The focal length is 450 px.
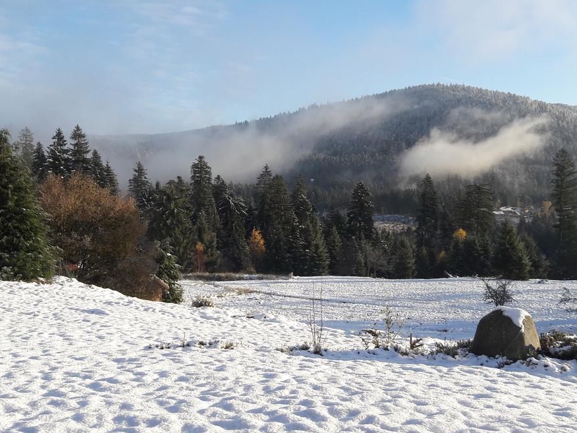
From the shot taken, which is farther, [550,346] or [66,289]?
[66,289]

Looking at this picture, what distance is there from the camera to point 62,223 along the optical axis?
24.9m

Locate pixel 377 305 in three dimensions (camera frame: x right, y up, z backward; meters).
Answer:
(5.29, -5.31, -26.72)

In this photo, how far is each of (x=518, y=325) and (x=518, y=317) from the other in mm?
319

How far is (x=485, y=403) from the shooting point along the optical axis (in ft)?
19.0

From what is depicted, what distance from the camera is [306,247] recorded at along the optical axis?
182 ft

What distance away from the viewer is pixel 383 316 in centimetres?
2142

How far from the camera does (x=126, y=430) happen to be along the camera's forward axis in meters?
4.45

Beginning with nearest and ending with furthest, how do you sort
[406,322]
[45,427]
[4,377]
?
[45,427], [4,377], [406,322]

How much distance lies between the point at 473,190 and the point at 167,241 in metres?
47.8

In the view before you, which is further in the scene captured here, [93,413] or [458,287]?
[458,287]

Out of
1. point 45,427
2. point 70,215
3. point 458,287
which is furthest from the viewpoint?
point 458,287

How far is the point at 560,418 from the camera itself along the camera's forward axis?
208 inches

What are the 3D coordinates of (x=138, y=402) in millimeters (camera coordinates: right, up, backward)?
(-1760, -2184, -5288)

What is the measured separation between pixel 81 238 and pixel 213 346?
1862cm

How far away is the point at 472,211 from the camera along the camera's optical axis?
61.4 m

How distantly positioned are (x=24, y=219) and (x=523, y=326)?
62.7ft

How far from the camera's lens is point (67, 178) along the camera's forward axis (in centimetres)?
4877

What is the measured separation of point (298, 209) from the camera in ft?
213

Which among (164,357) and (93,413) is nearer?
(93,413)

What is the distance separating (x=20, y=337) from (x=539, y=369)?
33.0ft

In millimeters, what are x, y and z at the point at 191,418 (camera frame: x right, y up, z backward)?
(-1038, -2157, -4813)

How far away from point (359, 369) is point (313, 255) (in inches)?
1809
